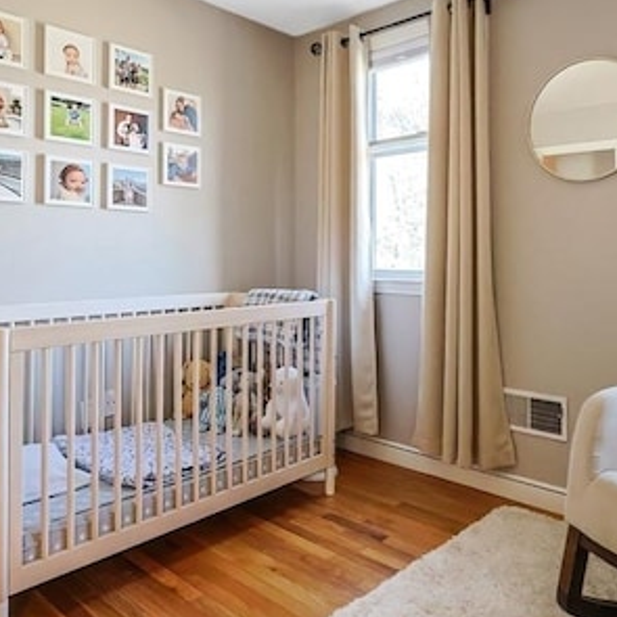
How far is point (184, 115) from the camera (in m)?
2.840
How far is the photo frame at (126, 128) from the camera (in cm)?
261.9
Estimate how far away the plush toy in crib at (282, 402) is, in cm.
233.4
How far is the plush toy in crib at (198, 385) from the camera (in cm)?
257.0
